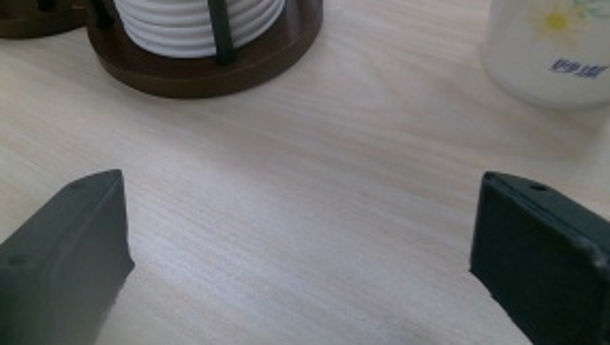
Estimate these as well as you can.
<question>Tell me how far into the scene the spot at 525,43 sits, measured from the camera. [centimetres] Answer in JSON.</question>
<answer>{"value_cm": 16.3}</answer>
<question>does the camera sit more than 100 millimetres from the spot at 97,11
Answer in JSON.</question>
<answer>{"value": true}</answer>
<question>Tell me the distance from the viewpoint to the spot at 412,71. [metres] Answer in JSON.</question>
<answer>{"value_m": 0.192}</answer>
